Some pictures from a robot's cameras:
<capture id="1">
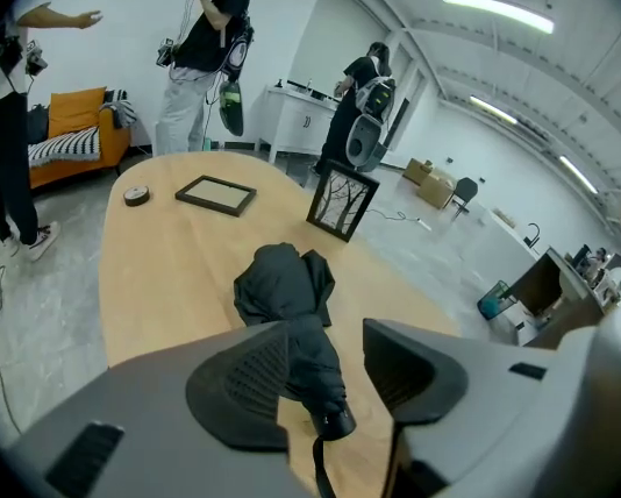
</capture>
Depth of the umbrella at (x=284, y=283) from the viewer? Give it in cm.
About 20.5 cm
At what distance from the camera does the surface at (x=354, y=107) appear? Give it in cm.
About 124.8 cm
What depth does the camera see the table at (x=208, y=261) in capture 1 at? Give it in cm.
About 25.3 cm
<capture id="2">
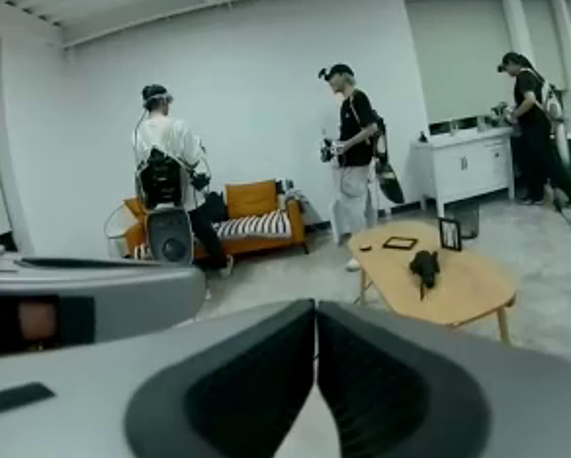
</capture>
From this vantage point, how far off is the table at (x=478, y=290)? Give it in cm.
About 91.9 cm
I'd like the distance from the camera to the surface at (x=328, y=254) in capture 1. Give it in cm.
About 34.1 cm
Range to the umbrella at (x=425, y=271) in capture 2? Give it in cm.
About 105.0 cm
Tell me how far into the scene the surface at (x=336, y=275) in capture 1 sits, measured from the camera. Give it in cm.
About 30.8 cm
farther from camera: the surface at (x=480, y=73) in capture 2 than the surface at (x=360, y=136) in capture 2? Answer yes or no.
Yes
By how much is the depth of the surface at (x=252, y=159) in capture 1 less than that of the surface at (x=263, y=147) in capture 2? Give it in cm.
237.8 cm
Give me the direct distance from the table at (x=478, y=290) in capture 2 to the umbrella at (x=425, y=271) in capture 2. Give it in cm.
About 20.5 cm
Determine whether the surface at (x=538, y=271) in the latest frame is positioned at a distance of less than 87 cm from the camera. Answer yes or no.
No
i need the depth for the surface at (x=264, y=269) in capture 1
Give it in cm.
About 21.7 cm
